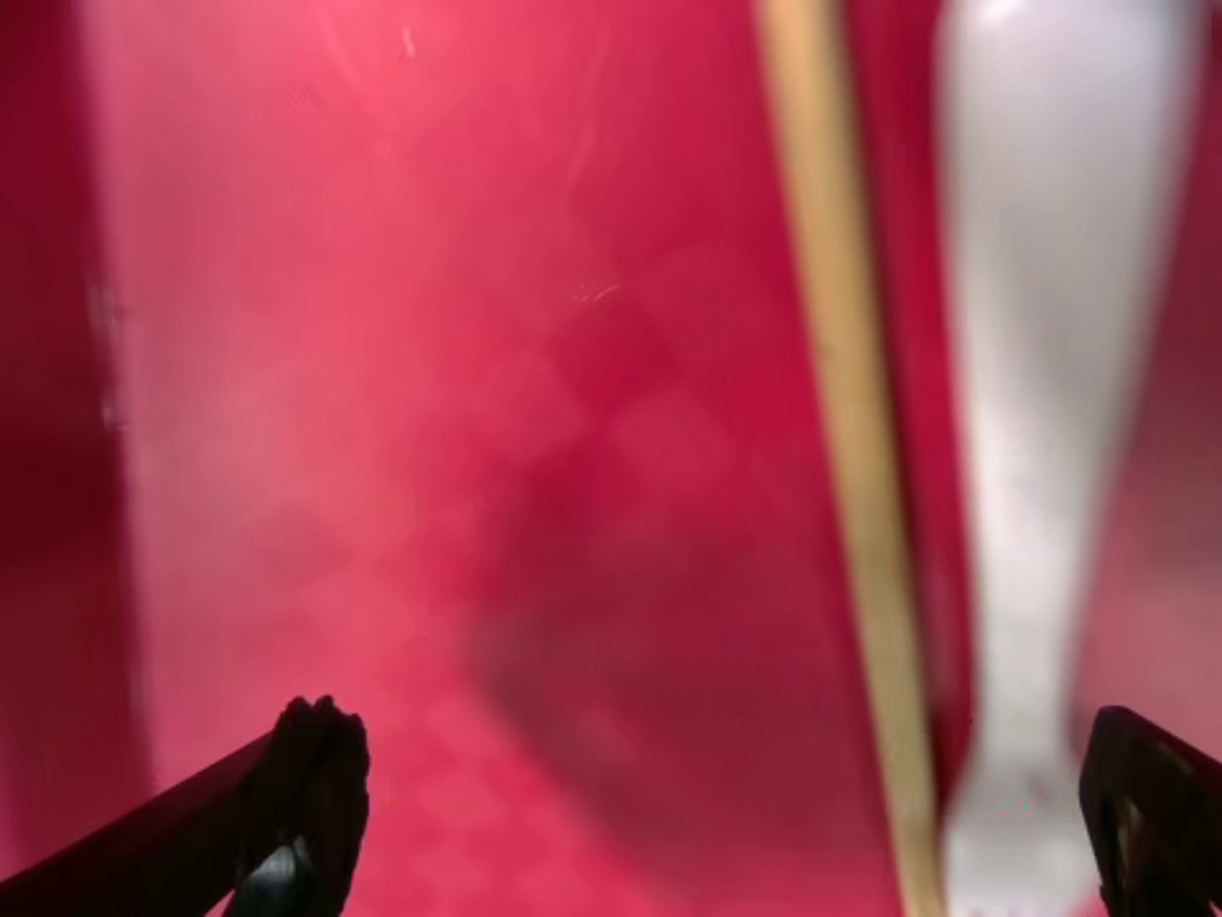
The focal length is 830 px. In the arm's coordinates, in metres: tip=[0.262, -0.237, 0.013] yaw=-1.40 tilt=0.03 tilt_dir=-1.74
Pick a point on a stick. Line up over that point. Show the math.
Stick: at (831, 383)
Going straight down, the gripper lands at: (713, 641)
Gap right in the image ≈ 0.013 m
Gap up in the image ≈ 0.038 m
Image right, in the arm's axes = (cos(yaw), sin(yaw)) = (cos(-1.40), sin(-1.40)) = (0.170, -0.985)
Image up, in the arm's axes = (-sin(yaw), cos(yaw)) = (0.985, 0.170)
Move = gap right × image right + gap up × image up = 0.013 × (0.170, -0.985) + 0.038 × (0.985, 0.170) = (0.040, -0.006) m
Target = tip + move = (0.262, -0.237) + (0.040, -0.006) = (0.302, -0.243) m
Distance to move = √(0.040² + (-0.006)²) = 0.040 m
Lined up already (within 0.02 m)? 0.040 ≥ 0.02, so no
